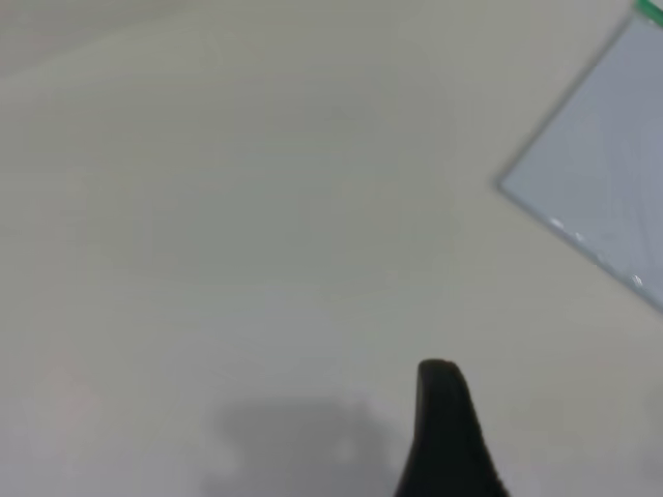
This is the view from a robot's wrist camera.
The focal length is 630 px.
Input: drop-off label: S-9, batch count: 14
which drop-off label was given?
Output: The drop-off label is S-9.
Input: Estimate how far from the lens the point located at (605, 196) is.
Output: about 0.542 meters
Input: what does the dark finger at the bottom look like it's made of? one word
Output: Rubber
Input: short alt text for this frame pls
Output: Wrist view of a mostly bare pale surface
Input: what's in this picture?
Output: A blurry view of a pale, slightly shiny surface with a flat grey item with a green edge at the upper right and a dark gripper finger poking in from the bottom.
